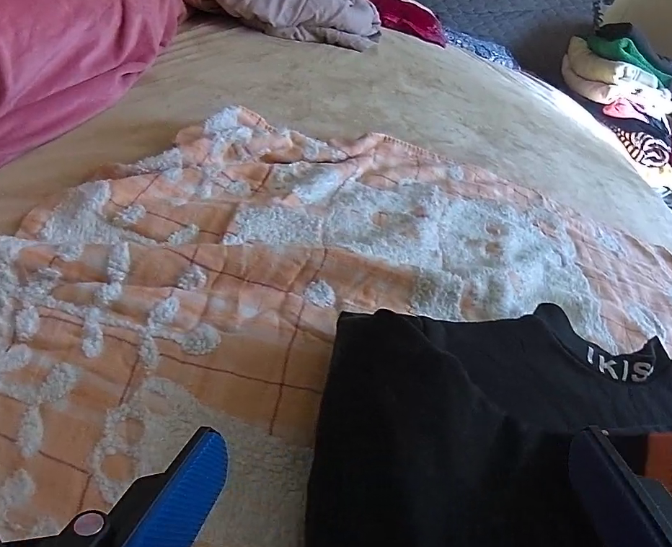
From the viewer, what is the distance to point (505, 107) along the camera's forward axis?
0.921 meters

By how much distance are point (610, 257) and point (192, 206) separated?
1.622 feet

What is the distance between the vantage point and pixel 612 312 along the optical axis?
388 millimetres

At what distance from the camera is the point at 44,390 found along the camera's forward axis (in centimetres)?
18.9

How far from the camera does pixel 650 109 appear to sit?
1.272 m

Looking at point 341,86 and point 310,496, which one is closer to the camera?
point 310,496

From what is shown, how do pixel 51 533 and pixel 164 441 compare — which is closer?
pixel 51 533

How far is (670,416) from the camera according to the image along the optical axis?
288 mm

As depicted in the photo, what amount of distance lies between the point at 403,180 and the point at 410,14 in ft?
4.000

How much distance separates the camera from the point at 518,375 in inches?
10.55

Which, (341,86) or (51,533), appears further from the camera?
(341,86)

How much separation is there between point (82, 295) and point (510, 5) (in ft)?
6.398

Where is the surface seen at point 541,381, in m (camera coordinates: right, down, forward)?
(0.138, 0.072, 0.270)

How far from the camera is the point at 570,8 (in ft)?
4.938

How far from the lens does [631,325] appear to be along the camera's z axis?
0.384 metres

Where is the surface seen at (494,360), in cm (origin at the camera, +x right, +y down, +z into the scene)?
(10.3, 5.6, 27.2)

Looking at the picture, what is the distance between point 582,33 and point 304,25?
1439 mm

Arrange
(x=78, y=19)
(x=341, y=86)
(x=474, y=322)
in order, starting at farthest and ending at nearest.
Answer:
(x=341, y=86), (x=78, y=19), (x=474, y=322)

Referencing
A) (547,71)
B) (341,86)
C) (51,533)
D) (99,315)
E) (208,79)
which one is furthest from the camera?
(547,71)

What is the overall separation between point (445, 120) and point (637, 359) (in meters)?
0.518

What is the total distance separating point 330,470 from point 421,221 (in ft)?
0.856

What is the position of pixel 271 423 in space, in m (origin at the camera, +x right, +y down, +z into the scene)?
(-0.034, 0.074, 0.214)

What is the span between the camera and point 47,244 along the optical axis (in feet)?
0.762
